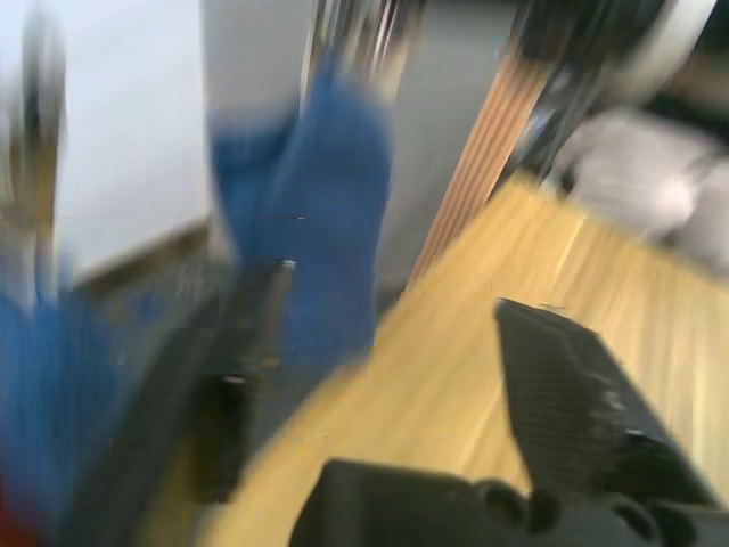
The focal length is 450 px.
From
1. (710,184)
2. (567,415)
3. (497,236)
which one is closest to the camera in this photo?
(567,415)

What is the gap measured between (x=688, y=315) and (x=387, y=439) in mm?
303

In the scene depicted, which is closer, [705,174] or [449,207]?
[449,207]

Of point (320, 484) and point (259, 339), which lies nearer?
point (320, 484)

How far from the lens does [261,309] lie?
74mm

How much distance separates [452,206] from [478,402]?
0.284 m

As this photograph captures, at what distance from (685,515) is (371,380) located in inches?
11.44

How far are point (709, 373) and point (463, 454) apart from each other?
22.5 cm

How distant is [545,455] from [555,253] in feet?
1.376

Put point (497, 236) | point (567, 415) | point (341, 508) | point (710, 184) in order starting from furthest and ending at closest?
point (710, 184) → point (497, 236) → point (567, 415) → point (341, 508)

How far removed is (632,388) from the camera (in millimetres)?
70

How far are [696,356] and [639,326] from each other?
46mm

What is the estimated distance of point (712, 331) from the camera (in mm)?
387

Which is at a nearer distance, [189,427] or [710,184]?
[189,427]

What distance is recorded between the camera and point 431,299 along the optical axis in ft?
1.320

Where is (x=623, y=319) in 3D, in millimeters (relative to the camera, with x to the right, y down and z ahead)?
(230, 41, 397)

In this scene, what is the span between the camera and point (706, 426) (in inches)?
12.76

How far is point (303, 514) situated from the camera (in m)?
0.051

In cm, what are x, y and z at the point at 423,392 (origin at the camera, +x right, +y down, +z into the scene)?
(4.2, 8.7, 32.9)

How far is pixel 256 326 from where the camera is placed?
71mm

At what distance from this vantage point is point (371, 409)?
31.8cm

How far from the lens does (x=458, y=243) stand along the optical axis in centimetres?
46.8

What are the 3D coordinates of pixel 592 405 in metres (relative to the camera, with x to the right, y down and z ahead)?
(0.034, 0.019, 0.066)
